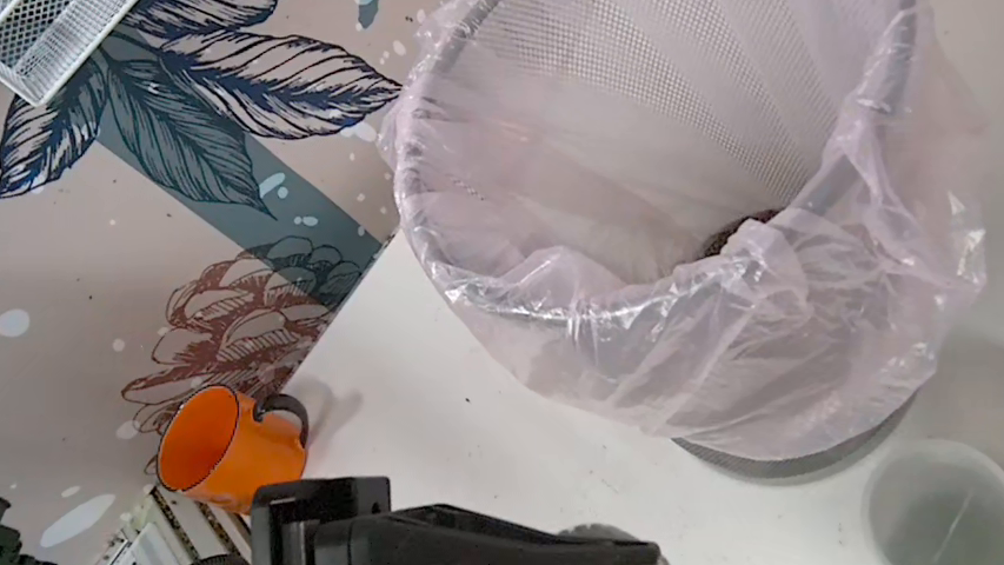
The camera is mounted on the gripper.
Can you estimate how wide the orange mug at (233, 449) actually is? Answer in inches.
Roughly 4.7 inches
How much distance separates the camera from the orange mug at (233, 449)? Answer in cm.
Roughly 63.3 centimeters
